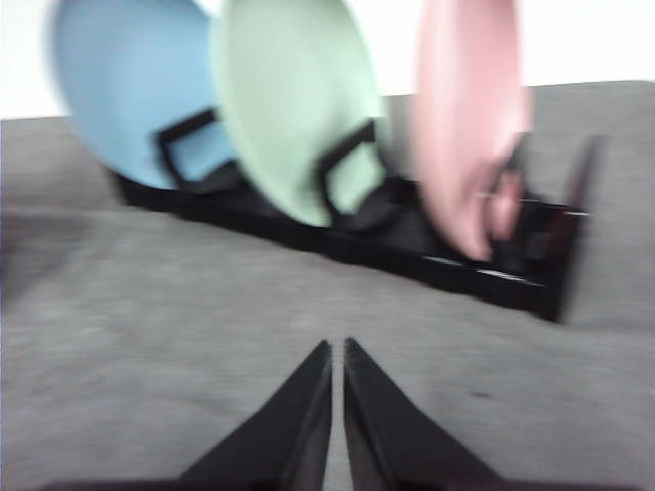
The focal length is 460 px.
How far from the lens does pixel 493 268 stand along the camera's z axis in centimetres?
29.4

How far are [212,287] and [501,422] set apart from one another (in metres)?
0.210

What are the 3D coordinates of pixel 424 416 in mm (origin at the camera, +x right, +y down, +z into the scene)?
(15, 29, 78)

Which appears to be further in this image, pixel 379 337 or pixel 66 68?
pixel 66 68

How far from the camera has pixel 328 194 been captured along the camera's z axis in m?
0.342

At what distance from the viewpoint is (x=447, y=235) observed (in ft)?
0.898

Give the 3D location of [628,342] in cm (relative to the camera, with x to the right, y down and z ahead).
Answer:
(16.9, 5.7, 26.9)

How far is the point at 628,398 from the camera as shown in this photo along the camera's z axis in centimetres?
23.8

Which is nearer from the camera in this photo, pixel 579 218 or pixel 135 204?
pixel 579 218

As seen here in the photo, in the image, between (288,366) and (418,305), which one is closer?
(288,366)

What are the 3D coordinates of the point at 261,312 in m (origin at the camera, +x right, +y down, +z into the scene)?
(-0.050, 0.046, 0.311)

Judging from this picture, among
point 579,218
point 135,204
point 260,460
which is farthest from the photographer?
point 135,204

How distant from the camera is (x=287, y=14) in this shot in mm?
348

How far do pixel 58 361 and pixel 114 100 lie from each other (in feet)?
0.769

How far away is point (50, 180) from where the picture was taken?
20.25 inches

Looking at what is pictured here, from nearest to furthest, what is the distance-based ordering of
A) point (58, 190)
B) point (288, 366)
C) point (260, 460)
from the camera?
point (260, 460) < point (288, 366) < point (58, 190)

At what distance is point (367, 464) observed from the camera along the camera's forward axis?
0.251 feet

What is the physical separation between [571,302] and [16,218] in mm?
485

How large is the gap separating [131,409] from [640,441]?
255mm

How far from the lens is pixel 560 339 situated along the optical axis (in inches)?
10.81

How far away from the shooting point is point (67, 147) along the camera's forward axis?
1.970ft

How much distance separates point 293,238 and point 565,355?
0.673 feet

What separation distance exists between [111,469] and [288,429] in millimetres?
195
